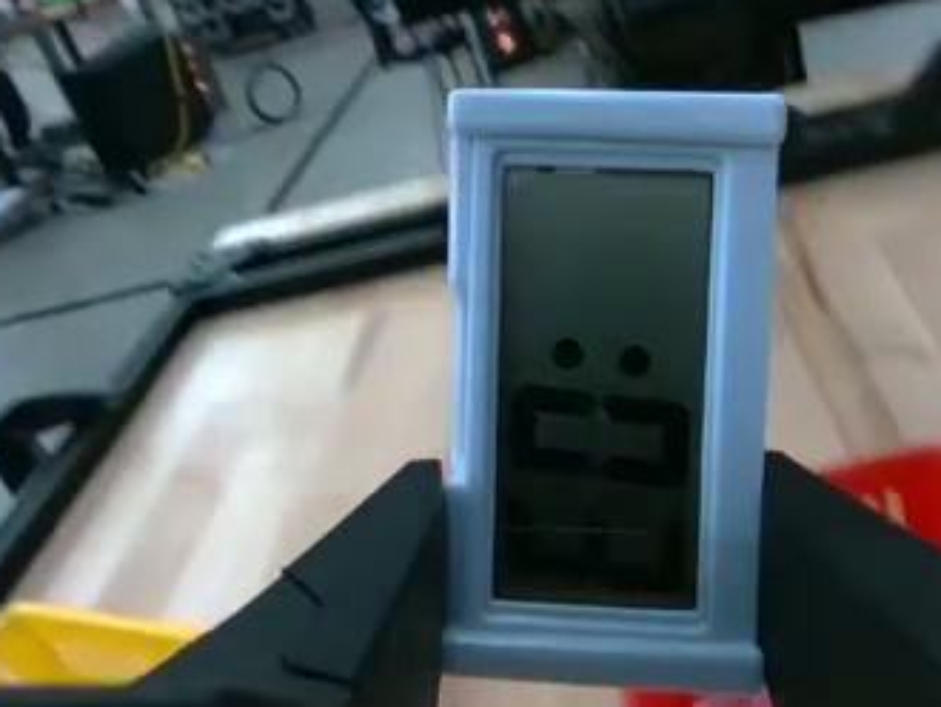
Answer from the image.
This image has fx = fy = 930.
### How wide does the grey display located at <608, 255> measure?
2.0 centimetres

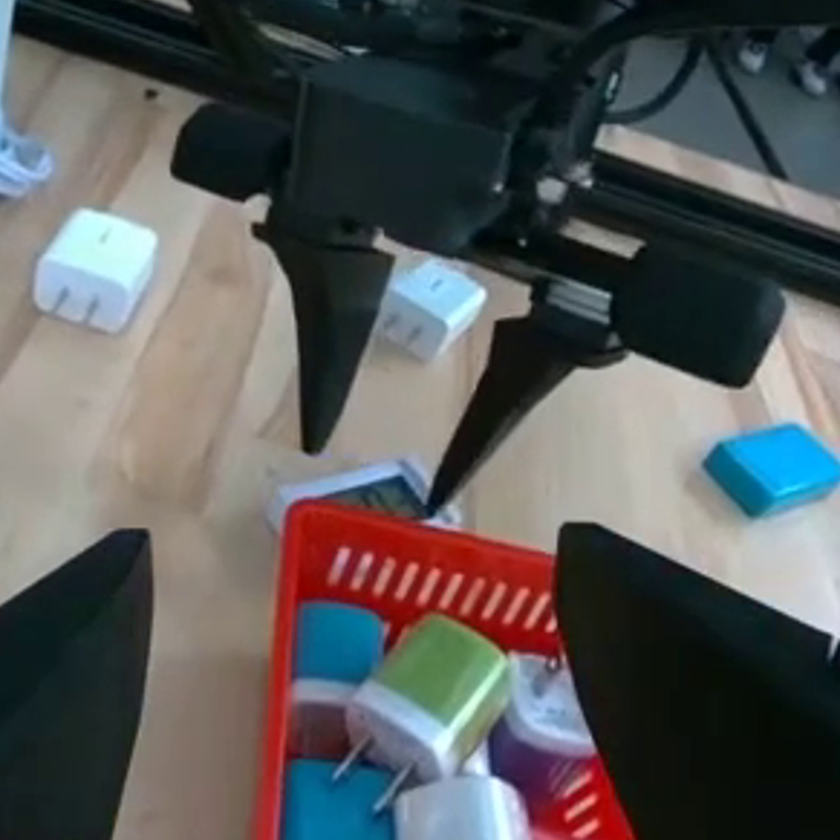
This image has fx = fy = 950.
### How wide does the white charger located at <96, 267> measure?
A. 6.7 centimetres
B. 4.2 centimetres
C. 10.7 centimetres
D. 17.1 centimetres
B. 4.2 centimetres

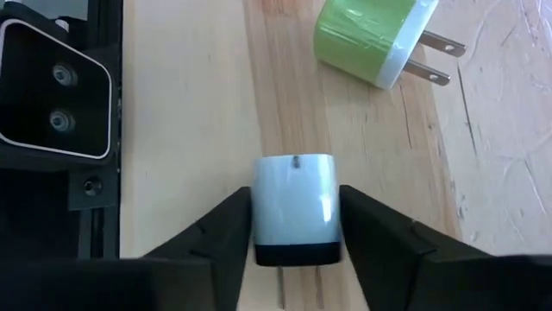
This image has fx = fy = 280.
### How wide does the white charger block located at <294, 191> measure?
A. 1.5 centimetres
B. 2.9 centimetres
B. 2.9 centimetres

